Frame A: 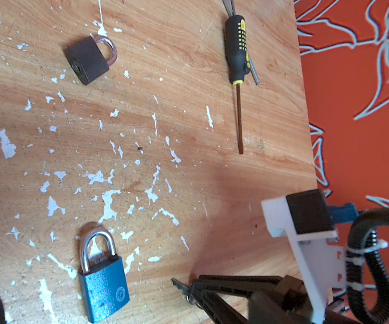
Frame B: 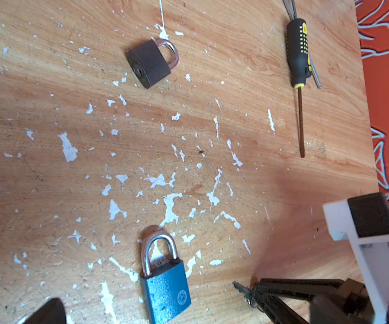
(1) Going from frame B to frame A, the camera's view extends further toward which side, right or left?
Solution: right
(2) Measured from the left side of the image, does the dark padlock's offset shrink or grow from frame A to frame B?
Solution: grow
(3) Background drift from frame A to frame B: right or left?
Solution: right
